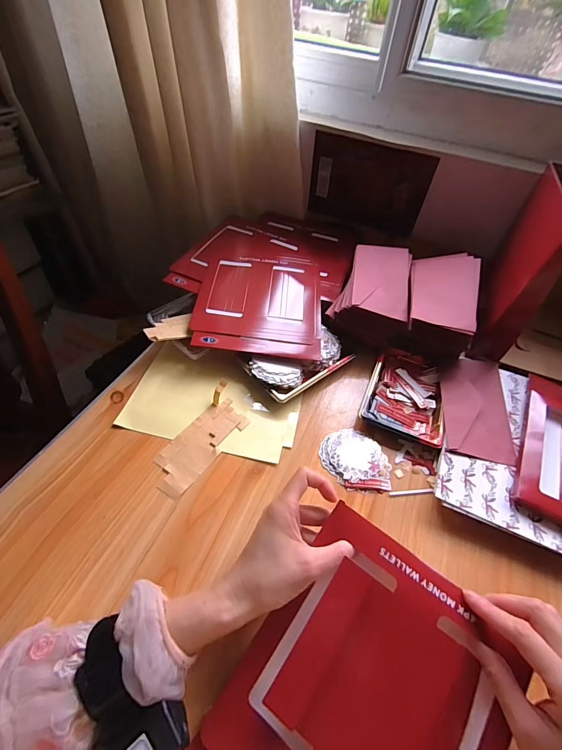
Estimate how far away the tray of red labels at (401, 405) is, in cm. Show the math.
Endpoints: (360, 404), (443, 434)
True size ≈ 13.1 cm
Apparent size = √((443 - 360)² + (434 - 404)²) = 88 px
Focal length ≈ 350 px
Depth = focal length × true size / apparent size = 350 × 13.1 / 88 = 52.1 cm
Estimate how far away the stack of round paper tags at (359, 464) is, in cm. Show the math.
Endpoints: (320, 460), (388, 460)
True size ≈ 8.9 cm
Apparent size = 388 - 320 = 68 px
Depth = focal length × true size / apparent size = 350 × 8.9 / 68 = 45.8 cm
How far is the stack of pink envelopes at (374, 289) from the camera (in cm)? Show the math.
Endpoints: (371, 245), (371, 345)
True size ≈ 17.3 cm
Apparent size = 345 - 245 = 100 px
Depth = focal length × true size / apparent size = 350 × 17.3 / 100 = 60.5 cm
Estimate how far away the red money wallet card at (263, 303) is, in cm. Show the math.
Endpoints: (191, 314), (321, 313)
True size ≈ 21.9 cm
Apparent size = √((321 - 191)² + (314 - 313)²) = 130 px
Depth = focal length × true size / apparent size = 350 × 21.9 / 130 = 59.0 cm
